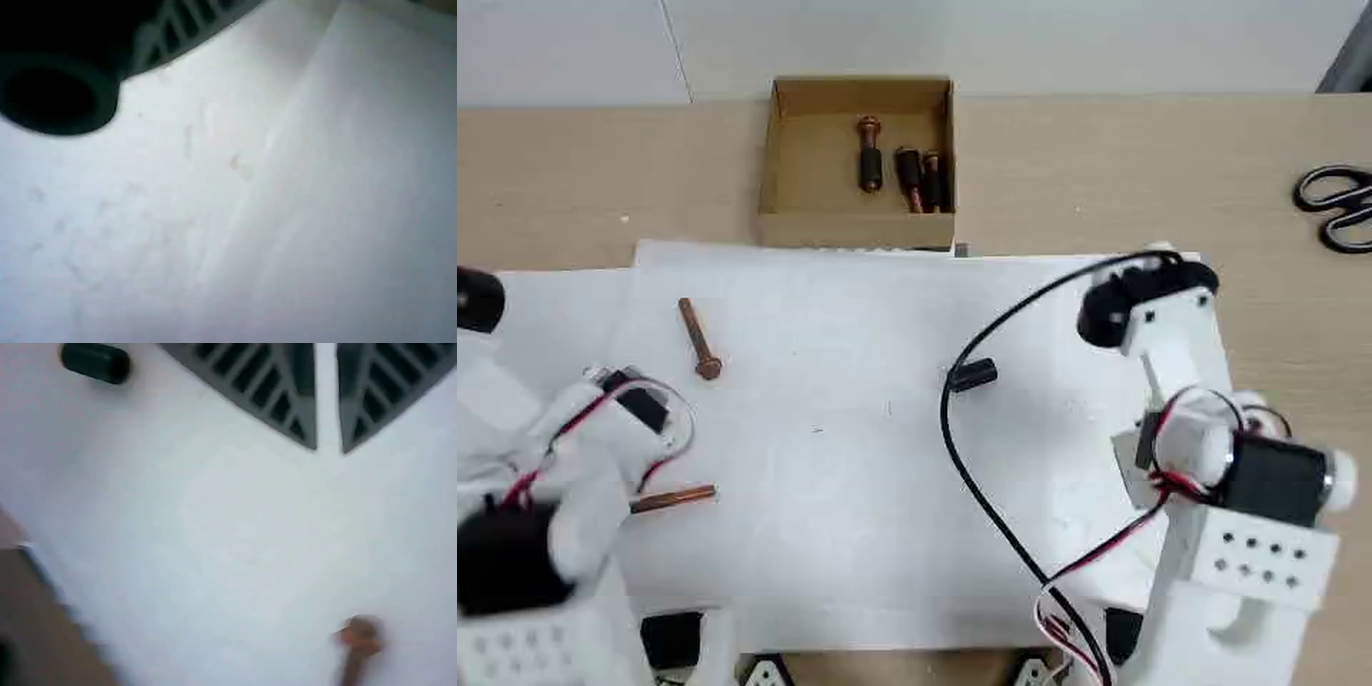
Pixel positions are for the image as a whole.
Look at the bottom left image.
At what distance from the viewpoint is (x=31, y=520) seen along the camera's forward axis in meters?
0.226

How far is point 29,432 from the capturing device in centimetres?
22.2

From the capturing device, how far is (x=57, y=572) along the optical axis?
0.233 meters

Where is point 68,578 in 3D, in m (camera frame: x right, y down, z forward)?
(-0.110, 0.049, 0.236)

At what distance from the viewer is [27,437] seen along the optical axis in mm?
222

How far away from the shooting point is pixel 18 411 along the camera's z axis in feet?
0.716

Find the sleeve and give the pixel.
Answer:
[94,360]

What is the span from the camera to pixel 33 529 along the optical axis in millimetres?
227

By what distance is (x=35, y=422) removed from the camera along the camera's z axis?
223mm

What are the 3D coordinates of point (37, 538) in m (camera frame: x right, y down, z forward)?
(-0.128, 0.020, 0.228)

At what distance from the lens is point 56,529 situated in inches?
9.09

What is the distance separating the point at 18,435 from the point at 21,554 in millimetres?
81
